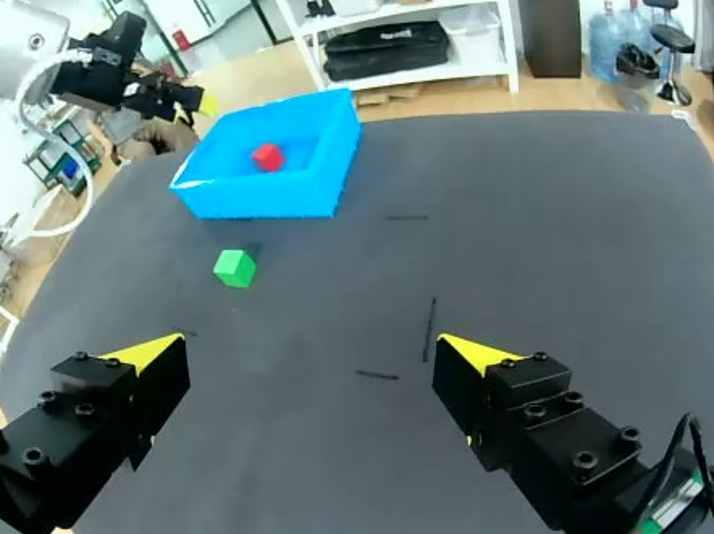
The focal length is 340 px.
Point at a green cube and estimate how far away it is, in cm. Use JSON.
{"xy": [233, 268], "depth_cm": 35.0}
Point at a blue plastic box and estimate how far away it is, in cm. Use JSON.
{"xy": [310, 183], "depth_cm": 34.4}
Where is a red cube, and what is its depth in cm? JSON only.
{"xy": [267, 155], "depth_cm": 46.1}
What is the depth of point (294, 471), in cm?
21.7
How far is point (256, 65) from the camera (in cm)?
318.8
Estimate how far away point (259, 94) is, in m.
2.591
